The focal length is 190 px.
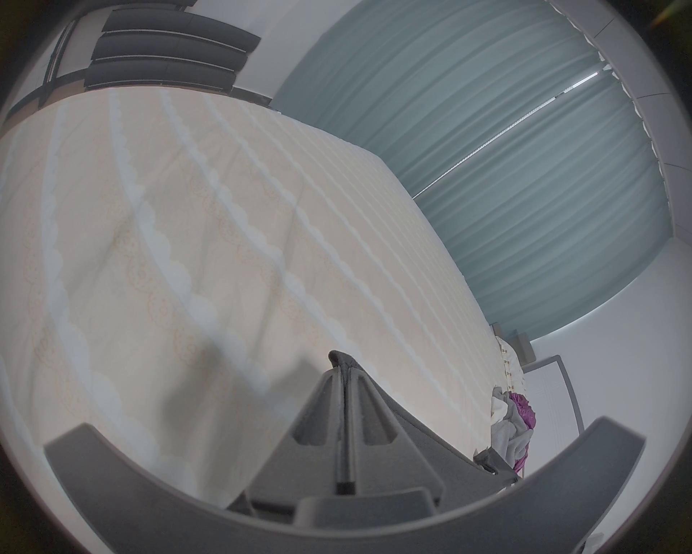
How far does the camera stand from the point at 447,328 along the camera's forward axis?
394mm

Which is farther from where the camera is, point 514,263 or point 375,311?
point 514,263

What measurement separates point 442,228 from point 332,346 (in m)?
1.415

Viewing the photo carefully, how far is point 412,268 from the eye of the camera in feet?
1.316

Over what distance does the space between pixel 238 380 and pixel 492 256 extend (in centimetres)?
164.2

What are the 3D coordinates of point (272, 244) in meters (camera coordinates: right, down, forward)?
(-0.068, -0.031, 0.169)

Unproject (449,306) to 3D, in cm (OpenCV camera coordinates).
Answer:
(30.4, 8.4, 49.8)

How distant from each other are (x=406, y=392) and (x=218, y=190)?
0.994 ft

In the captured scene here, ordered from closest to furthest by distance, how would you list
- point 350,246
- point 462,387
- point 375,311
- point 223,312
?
1. point 223,312
2. point 375,311
3. point 350,246
4. point 462,387

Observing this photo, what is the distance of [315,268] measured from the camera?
194 millimetres

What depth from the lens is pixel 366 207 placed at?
0.388 meters

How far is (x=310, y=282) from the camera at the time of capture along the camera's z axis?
0.588 ft

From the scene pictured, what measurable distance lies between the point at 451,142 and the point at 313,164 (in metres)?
1.288

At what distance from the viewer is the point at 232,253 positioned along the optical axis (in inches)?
5.36

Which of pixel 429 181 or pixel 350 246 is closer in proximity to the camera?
pixel 350 246

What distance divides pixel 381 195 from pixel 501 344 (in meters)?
1.397

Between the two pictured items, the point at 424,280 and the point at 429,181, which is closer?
the point at 424,280

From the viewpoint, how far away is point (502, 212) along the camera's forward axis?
1050mm

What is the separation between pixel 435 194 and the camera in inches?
47.86

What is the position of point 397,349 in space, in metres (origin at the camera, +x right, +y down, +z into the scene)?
(0.067, 0.092, 0.227)

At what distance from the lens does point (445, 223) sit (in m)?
1.265

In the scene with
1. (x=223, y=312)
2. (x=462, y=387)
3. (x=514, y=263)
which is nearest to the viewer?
(x=223, y=312)

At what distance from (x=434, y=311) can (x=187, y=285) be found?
41.6 cm
